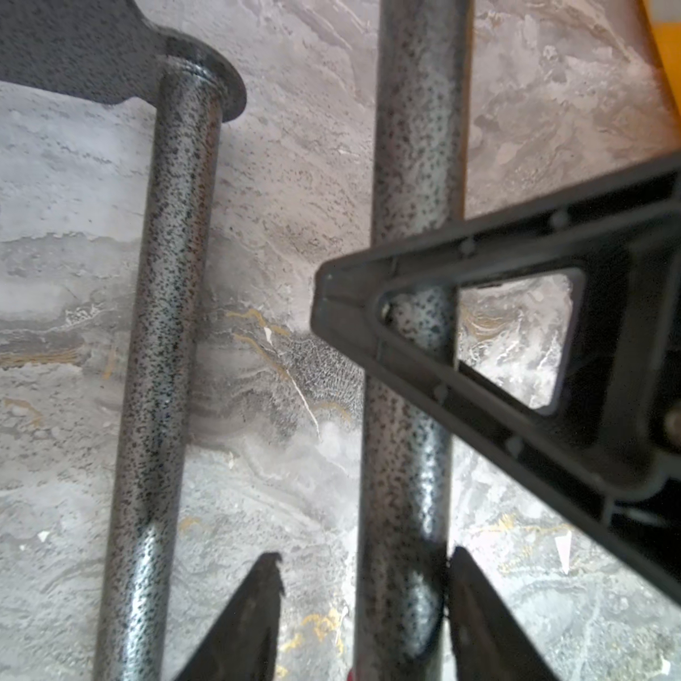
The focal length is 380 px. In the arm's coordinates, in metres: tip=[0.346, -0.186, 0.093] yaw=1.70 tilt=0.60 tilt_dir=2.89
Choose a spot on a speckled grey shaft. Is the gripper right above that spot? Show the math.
Speckled grey shaft: pixel (188, 103)
Where the gripper would land: (320, 483)
Offset right in the image: about -0.053 m
Offset up in the image: about 0.134 m
Image right, in the arm's axes = (cos(yaw), sin(yaw)) = (cos(1.70), sin(1.70)) = (-0.129, 0.992)
Image up, in the arm's axes = (-sin(yaw), cos(yaw)) = (-0.992, -0.129)
Move = offset right * image right + offset up * image up = -0.053 * (-0.129, 0.992) + 0.134 * (-0.992, -0.129) = (-0.126, -0.070) m
Target = tip + move = (0.346, -0.186) + (-0.126, -0.070) = (0.220, -0.256) m
Length of the move = sqrt((-0.126)^2 + (-0.070)^2) = 0.144 m
Lined up (within 0.02 m)? 0.144 >= 0.02, so no
